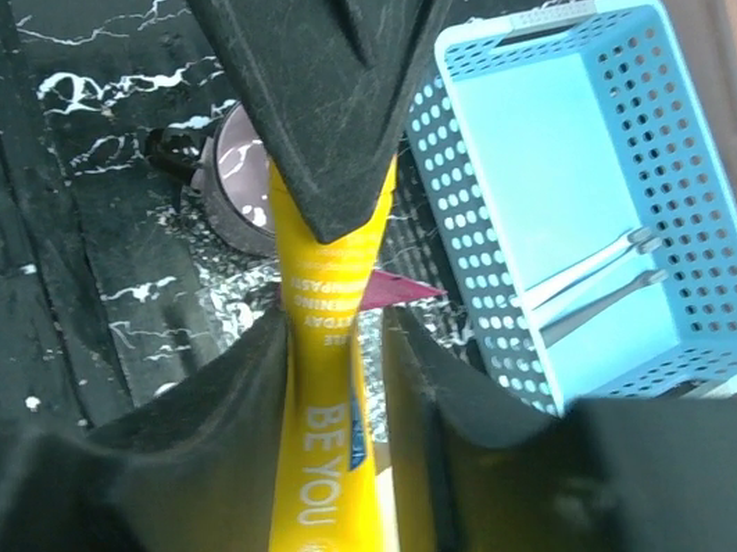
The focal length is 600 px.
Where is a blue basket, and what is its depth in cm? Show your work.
Position in the image: (560, 138)
Edge pixels: (448, 258), (720, 167)
Span in the image = √((720 - 448)² + (258 - 167)²) = 287 px
Physical span ≈ 21.7 cm
Depth = focal length × physical span / span in the image = 600 × 21.7 / 287 = 45.4 cm
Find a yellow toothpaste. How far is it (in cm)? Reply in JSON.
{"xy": [326, 523], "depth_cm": 14.8}
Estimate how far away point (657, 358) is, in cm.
49.6
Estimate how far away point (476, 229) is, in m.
0.396
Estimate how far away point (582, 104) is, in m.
0.513
